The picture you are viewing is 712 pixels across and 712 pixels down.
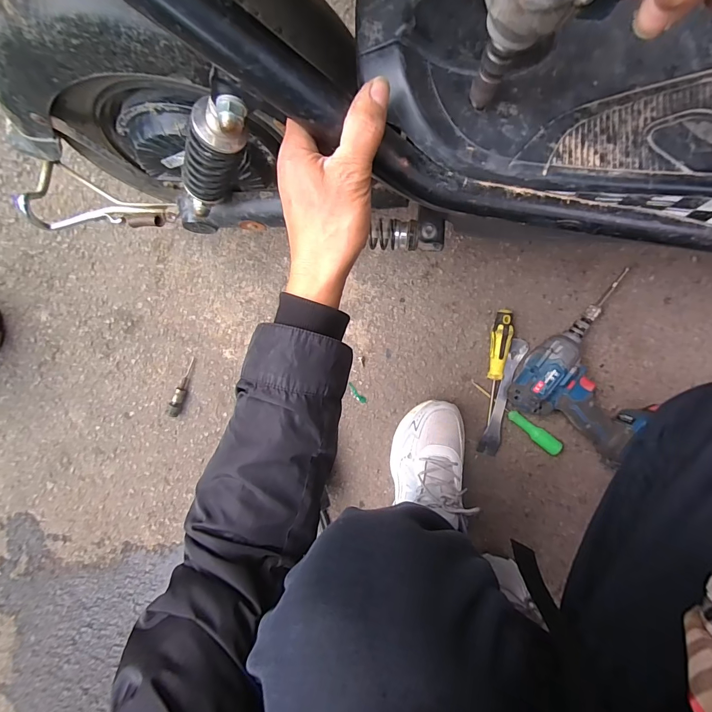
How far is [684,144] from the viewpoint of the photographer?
28.9cm

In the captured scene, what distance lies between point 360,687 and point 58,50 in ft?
1.52

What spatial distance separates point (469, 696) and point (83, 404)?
2.501 ft

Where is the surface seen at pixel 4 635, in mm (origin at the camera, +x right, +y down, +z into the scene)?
(-687, 547, 718)

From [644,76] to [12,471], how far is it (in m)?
1.06

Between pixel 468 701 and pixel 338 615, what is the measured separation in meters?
0.06

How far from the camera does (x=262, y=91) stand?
0.23m

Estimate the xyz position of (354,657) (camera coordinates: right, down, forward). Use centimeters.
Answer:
(-0.1, 12.8, 15.6)

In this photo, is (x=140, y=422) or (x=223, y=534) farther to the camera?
(x=140, y=422)

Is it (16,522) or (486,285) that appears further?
(16,522)

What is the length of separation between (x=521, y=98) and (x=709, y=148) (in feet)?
0.50

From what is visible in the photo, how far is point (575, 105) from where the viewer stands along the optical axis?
0.29 metres

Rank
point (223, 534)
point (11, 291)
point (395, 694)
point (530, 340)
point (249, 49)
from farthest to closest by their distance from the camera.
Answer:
1. point (11, 291)
2. point (530, 340)
3. point (223, 534)
4. point (249, 49)
5. point (395, 694)

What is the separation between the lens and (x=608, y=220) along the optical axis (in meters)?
0.32

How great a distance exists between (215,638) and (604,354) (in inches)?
25.21

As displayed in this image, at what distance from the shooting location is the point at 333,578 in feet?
0.61

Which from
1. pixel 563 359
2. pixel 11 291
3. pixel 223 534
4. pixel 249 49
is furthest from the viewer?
pixel 11 291

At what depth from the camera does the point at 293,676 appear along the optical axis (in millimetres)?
165

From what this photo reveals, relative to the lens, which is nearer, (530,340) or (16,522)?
(530,340)

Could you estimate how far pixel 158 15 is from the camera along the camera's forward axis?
7.68 inches

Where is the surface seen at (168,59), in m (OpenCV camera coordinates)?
(-0.149, -0.234, 0.290)

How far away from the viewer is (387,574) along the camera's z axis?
18.2 centimetres

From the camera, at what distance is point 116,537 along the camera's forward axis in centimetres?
68.8
